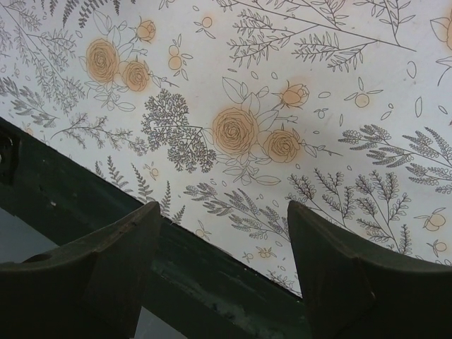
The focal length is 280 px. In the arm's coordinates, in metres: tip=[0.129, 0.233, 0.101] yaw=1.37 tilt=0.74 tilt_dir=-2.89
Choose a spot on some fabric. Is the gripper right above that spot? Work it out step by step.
Fabric: at (220, 109)
Where the gripper would land: (264, 174)
Gap right in the image ~ -0.038 m
Gap up in the image ~ 0.051 m
Image right, in the arm's axes = (cos(yaw), sin(yaw)) = (cos(1.37), sin(1.37)) = (0.199, 0.980)
Image up, in the arm's axes = (-sin(yaw), cos(yaw)) = (-0.980, 0.199)
Move = gap right * image right + gap up * image up = -0.038 * (0.199, 0.980) + 0.051 * (-0.980, 0.199) = (-0.058, -0.027) m
New position = tip + move = (0.129, 0.233) + (-0.058, -0.027) = (0.071, 0.206) m
Distance to move = sqrt((-0.058)**2 + (-0.027)**2) = 0.064 m
Lined up (within 0.02 m)? 0.064 >= 0.02, so no
